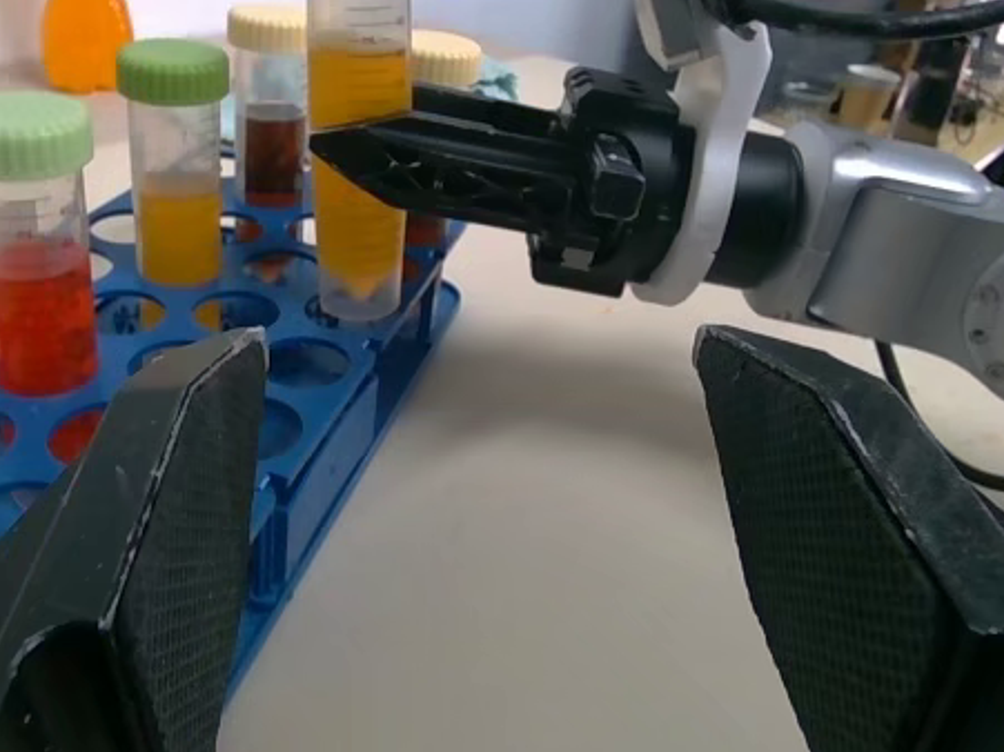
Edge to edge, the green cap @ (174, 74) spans 1.3 in.
